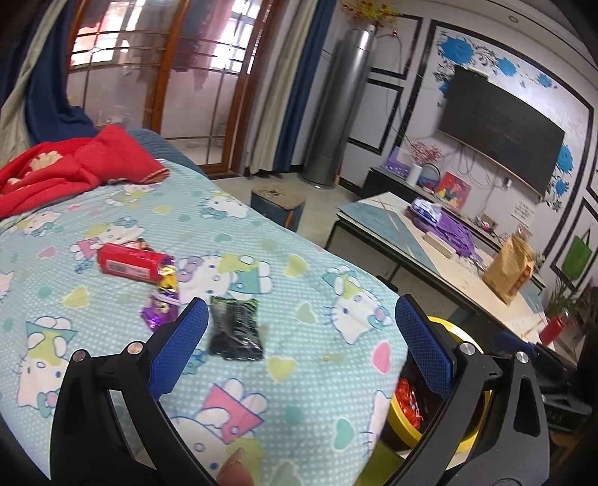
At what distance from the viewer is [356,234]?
0.866m

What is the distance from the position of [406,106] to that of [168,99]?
2166 mm

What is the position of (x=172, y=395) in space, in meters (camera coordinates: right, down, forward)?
(-0.100, 0.125, 0.130)

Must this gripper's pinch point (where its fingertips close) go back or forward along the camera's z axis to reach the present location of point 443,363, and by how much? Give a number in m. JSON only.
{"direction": "back", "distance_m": 0.071}

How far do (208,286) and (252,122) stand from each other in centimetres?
196.6

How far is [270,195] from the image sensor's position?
1.313 meters

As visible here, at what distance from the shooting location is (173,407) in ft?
0.399

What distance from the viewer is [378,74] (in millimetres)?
1906

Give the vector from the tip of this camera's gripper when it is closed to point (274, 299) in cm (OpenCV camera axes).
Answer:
(-2.8, 3.6, 12.7)

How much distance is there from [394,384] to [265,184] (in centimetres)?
137.7

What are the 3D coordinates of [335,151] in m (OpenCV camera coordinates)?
(0.379, -0.892, 2.239)

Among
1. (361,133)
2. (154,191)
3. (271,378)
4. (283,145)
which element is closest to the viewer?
(271,378)

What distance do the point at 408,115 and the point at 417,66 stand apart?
590 mm

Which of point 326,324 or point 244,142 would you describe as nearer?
point 326,324

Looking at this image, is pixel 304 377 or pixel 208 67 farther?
pixel 208 67

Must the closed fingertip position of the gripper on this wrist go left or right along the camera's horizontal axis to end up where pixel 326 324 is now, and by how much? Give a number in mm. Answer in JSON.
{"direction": "right", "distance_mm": 31}

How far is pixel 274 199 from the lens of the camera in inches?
51.09

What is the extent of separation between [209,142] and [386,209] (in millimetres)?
1622

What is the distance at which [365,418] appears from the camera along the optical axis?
0.507ft

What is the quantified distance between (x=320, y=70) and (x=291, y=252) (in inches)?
92.99

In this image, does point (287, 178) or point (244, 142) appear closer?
point (244, 142)

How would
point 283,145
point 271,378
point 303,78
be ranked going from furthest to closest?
point 283,145
point 303,78
point 271,378

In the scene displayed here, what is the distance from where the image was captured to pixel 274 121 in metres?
1.822

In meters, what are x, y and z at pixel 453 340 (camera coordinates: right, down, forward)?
(0.060, 0.040, 0.068)

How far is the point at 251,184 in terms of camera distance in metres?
2.010

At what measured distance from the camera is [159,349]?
63 mm

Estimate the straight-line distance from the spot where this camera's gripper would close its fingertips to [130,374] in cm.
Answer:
9.9
